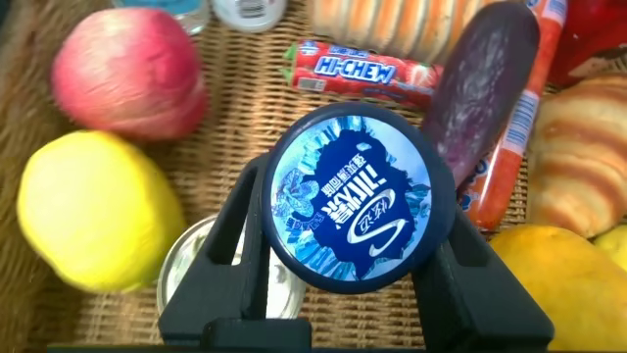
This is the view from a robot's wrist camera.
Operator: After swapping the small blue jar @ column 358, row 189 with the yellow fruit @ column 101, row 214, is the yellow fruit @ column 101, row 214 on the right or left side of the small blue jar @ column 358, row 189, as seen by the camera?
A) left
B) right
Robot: B
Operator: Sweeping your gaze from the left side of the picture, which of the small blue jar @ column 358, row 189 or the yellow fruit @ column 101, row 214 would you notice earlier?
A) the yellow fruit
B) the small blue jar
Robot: A
